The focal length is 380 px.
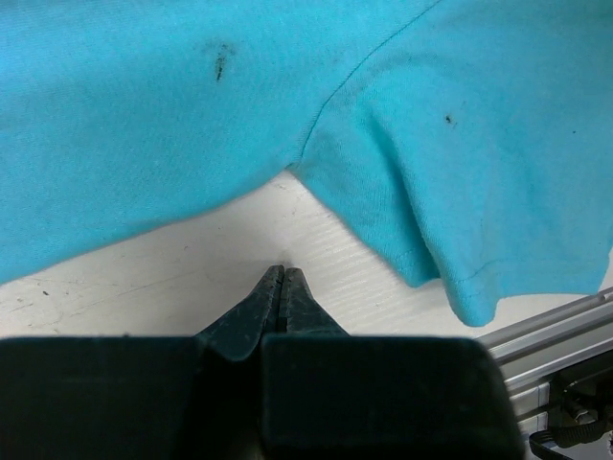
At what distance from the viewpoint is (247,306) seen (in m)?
0.10

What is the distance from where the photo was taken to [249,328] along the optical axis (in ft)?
0.28

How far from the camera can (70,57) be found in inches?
4.11

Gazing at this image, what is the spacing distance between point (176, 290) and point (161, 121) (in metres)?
0.07

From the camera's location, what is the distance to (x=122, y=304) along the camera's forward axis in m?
0.14

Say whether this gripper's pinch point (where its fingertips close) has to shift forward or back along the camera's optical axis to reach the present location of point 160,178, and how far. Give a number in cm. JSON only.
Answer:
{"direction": "back", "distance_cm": 2.5}

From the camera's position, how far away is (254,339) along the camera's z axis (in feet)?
0.26

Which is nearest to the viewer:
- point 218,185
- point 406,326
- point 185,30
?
point 185,30

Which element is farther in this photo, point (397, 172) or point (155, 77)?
point (397, 172)

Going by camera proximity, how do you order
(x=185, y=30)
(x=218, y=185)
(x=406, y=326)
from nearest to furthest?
(x=185, y=30)
(x=218, y=185)
(x=406, y=326)

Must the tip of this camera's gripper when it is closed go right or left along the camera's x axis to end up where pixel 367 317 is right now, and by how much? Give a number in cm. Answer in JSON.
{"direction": "right", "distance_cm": 3.7}

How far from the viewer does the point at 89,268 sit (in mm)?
136

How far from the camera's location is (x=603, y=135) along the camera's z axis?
6.07 inches

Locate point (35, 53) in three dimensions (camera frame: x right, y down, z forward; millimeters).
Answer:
(-73, -50, 103)

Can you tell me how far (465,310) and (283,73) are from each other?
113mm

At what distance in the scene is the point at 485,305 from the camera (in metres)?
0.15

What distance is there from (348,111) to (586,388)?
0.23 m

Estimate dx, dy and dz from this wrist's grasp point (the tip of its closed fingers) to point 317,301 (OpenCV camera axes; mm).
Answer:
(13, 13, 15)

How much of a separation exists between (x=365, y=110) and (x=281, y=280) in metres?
0.07

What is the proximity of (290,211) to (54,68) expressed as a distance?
85 mm

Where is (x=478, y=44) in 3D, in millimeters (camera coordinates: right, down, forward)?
(63, -66, 131)

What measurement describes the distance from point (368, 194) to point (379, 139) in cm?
2.0

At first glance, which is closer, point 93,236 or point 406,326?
point 93,236

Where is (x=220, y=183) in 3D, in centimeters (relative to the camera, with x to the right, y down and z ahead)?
(-2.7, -1.7, 12.9)

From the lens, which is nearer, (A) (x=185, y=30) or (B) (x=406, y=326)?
(A) (x=185, y=30)

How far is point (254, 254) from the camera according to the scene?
148 millimetres

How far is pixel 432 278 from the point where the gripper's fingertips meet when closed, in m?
0.07
